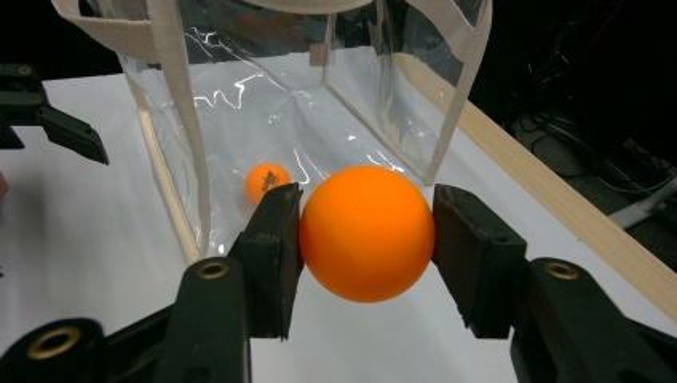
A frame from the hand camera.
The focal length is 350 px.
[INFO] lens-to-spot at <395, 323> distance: 10.4 in
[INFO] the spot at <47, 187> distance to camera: 11.3 in
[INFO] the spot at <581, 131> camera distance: 62.8 in
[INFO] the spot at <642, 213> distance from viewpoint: 51.9 in
